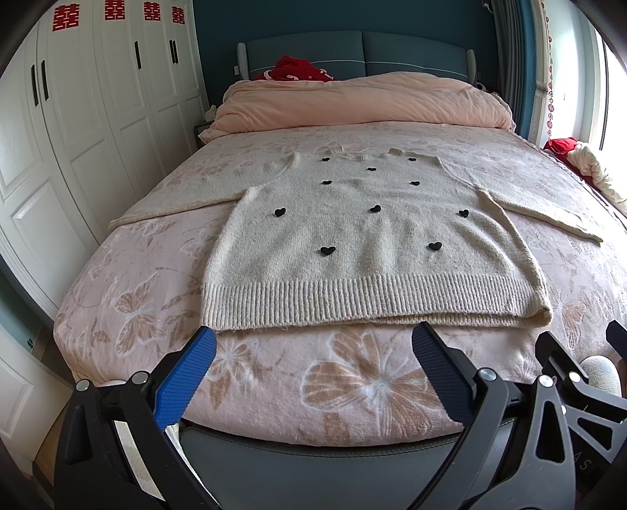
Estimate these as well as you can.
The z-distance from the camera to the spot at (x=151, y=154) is 1.125 metres.
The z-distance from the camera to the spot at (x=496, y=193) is 0.383 metres.
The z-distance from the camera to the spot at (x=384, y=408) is 0.172 metres.
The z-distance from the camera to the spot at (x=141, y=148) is 1.022 metres.
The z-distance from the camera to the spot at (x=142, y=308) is 0.262 metres.
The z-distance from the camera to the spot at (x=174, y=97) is 1.196 metres.
